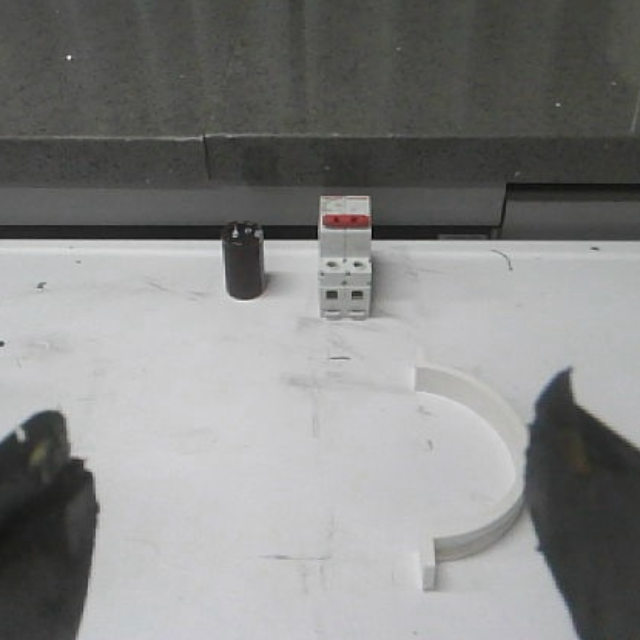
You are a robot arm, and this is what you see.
**Question:** Would a 20 millimetres slot accommodate the breaker widthwise?
(A) Yes
(B) No
**Answer:** (B)

**Question:** Tell me the distance from the camera to the breaker.
(A) 509 millimetres
(B) 2384 millimetres
(C) 1102 millimetres
(D) 5161 millimetres
**Answer:** (A)

**Question:** I'd like the real length of the breaker, please.
(A) 84 millimetres
(B) 42 millimetres
(C) 118 millimetres
(D) 59 millimetres
**Answer:** (A)

